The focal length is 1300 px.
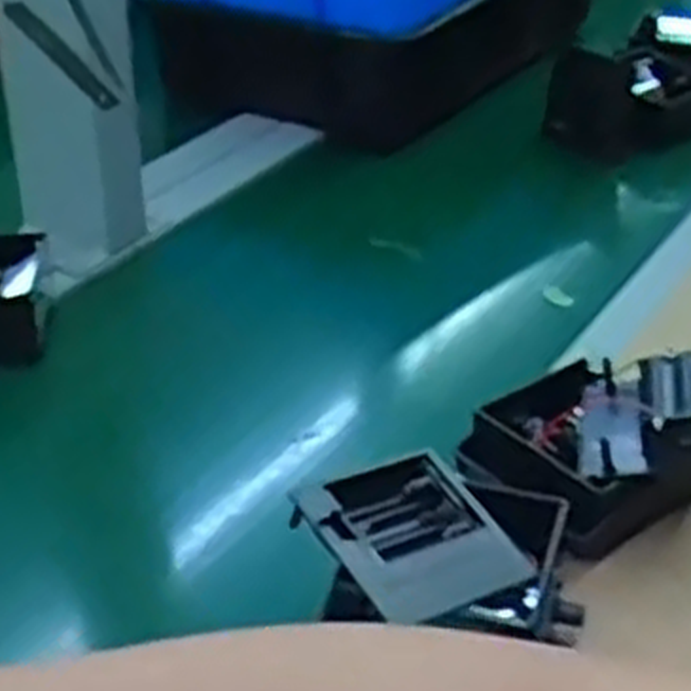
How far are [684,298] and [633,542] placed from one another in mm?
339

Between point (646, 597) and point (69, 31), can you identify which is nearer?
point (646, 597)

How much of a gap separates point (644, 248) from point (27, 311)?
476 millimetres

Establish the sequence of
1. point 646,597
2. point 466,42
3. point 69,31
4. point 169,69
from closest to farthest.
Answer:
point 646,597
point 69,31
point 466,42
point 169,69

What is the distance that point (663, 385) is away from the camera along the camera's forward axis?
0.628 m

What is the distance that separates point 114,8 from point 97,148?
9.3 cm

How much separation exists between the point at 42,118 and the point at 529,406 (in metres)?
0.393

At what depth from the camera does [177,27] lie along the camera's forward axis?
109.5 centimetres

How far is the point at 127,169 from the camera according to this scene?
0.861 meters

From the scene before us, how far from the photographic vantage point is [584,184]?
102.9 cm

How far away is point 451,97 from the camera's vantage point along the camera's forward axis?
1.032 meters

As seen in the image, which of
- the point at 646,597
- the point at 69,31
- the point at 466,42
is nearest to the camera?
the point at 646,597

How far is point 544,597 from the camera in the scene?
1.822ft

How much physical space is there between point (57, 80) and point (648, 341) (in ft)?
1.461

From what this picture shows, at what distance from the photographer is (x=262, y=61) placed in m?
1.063

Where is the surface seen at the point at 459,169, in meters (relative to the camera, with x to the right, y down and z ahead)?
(0.091, -0.142, 1.052)

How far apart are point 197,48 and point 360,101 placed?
0.517 ft

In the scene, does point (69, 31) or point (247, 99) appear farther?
point (247, 99)

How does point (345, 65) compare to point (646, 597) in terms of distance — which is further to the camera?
point (345, 65)

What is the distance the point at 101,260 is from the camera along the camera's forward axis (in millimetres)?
889

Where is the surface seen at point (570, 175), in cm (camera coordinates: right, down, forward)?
(17.7, -13.4, 103.1)

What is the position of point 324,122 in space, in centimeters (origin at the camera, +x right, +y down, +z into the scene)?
(-1.7, -18.3, 107.1)

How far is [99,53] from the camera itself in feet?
2.677
